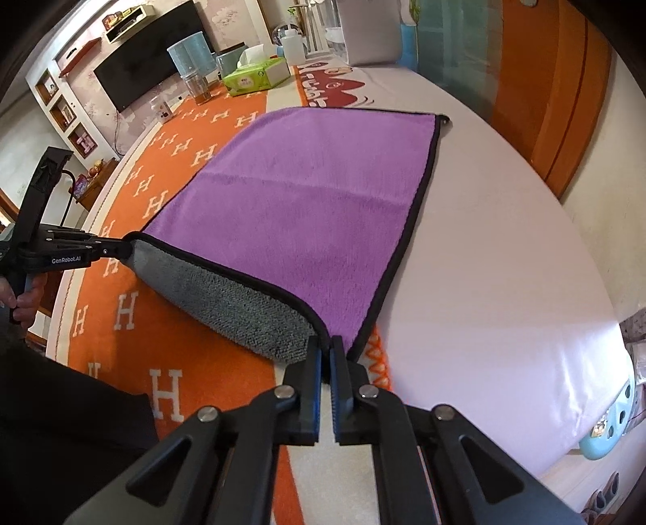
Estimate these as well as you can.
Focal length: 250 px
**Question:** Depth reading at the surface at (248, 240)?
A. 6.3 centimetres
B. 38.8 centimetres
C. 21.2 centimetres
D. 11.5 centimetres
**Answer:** C

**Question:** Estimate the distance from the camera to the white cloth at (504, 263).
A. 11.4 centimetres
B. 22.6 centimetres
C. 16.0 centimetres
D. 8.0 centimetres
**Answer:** C

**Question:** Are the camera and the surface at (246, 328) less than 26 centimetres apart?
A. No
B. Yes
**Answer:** B

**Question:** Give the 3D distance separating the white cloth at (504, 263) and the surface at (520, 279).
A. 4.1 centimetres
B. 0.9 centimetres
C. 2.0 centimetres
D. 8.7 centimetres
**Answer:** C

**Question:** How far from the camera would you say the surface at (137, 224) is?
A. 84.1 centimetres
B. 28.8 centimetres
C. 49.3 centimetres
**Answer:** B

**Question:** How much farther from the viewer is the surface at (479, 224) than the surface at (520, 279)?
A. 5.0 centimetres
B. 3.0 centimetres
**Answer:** B

